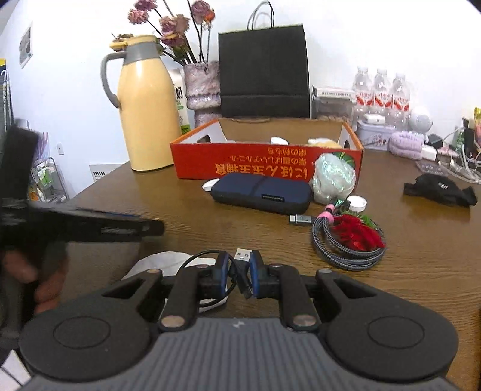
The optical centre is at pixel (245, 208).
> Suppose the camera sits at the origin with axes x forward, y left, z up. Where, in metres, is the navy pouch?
0.294, -0.027, 0.013
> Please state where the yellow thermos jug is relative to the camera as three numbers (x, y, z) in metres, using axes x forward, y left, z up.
0.405, 0.194, 0.201
